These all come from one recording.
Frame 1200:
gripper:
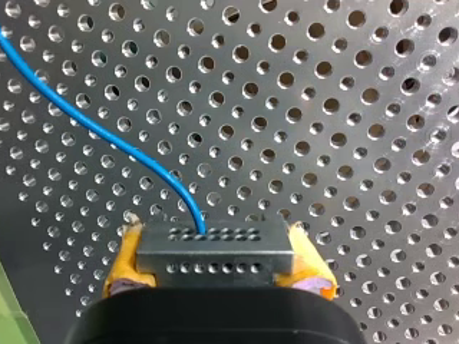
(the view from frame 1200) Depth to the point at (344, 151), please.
25.0 centimetres.

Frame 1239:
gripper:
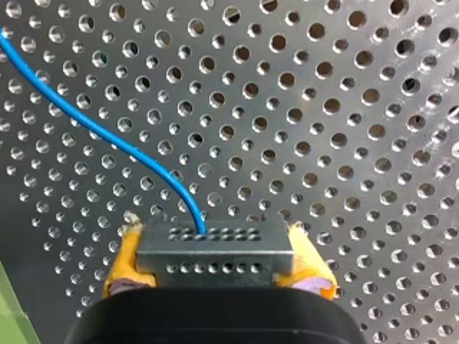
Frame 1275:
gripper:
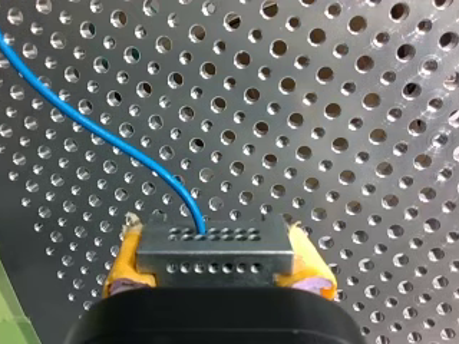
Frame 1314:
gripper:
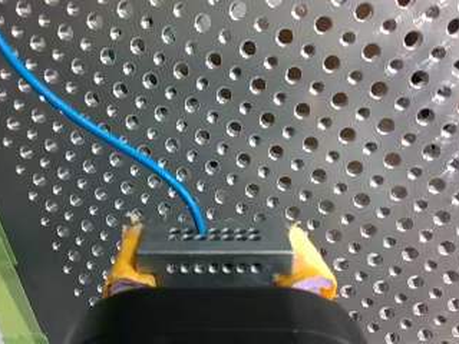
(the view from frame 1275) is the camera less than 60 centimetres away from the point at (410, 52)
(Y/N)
Y.

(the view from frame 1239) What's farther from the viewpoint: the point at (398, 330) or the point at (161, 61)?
The point at (398, 330).

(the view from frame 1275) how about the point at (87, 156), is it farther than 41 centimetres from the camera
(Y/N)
N.

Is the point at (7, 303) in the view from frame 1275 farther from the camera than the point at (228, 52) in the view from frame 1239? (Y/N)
Y.

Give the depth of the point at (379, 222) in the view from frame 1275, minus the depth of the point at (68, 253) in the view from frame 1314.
-4.4 centimetres.

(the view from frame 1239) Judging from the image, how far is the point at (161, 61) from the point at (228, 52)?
3.9 centimetres.

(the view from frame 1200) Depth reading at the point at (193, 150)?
26.2 centimetres.

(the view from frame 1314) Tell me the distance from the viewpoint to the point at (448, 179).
24.7 centimetres.

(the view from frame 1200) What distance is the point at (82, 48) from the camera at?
25.1 centimetres.

